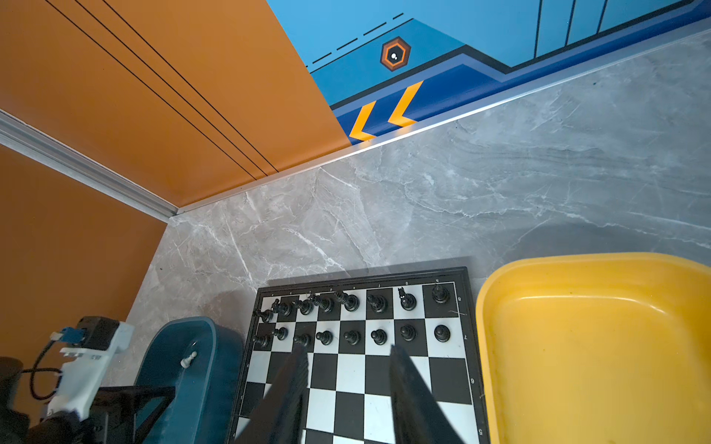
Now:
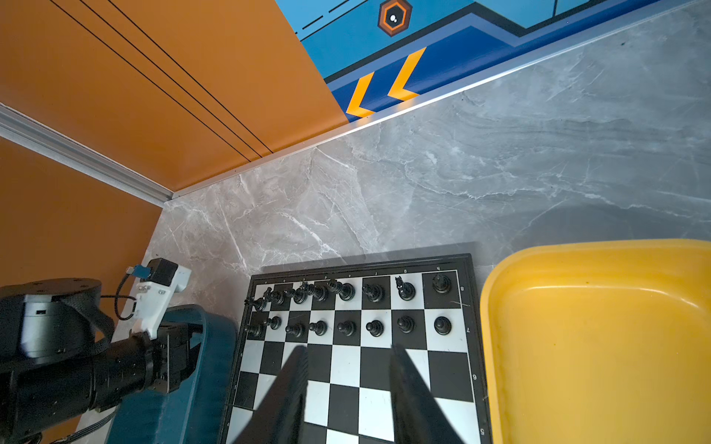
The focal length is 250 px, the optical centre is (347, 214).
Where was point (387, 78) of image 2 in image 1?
[388, 107]
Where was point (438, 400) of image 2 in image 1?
[438, 402]
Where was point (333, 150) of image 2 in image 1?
[337, 170]
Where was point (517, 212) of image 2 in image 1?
[507, 229]
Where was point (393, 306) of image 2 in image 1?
[396, 316]
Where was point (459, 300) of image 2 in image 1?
[457, 309]
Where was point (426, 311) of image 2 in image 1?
[426, 320]
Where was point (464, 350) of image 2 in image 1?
[462, 356]
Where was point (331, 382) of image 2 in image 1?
[337, 389]
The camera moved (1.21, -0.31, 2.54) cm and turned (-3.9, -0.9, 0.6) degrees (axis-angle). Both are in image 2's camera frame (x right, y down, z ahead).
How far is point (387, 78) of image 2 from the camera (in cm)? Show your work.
Match in image 1: (388, 107)
Lens distortion: small, but non-square pixels can throw off triangulation
Depth ≈ 41.4 cm
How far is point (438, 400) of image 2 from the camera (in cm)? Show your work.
Match in image 1: (438, 402)
Lens distortion: small, but non-square pixels can throw off triangulation
Depth ≈ 22.1 cm
